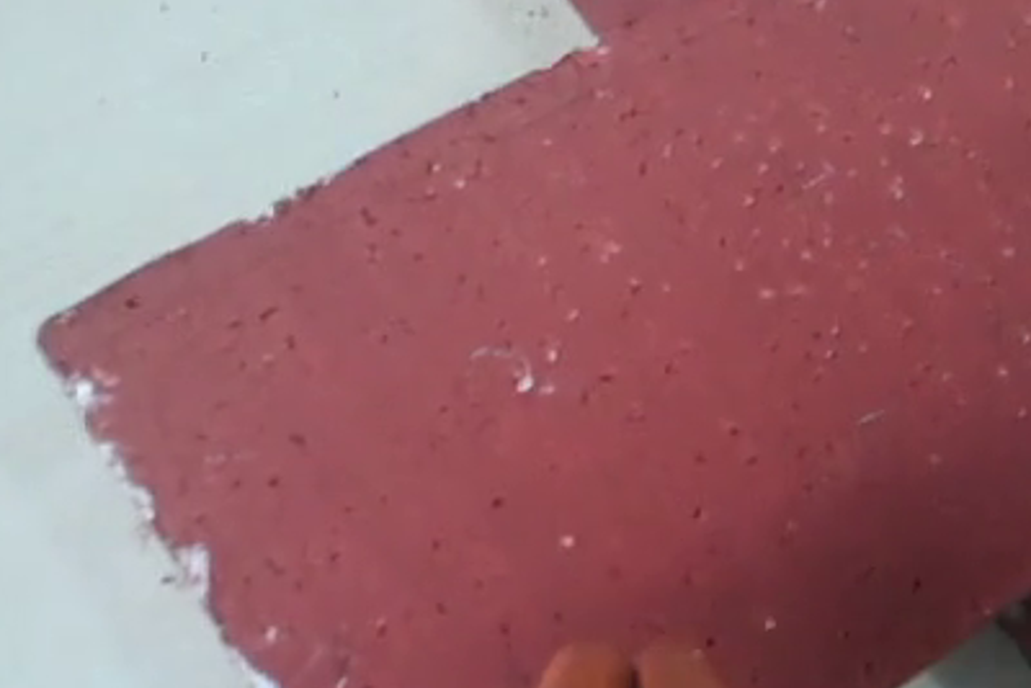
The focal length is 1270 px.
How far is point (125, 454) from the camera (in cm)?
18.8
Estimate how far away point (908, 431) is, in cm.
20.5
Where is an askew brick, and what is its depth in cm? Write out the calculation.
Location: (787, 323)
Endpoints: (638, 27), (953, 642)
Size in the image = sqrt((953 - 638)^2 + (642 - 27)^2) = 691 px
Actual size: about 11.7 cm
Depth = focal length * actual size / size in the image = 1270 * 11.7 / 691 = 21.5 cm
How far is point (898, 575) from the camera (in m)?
0.197
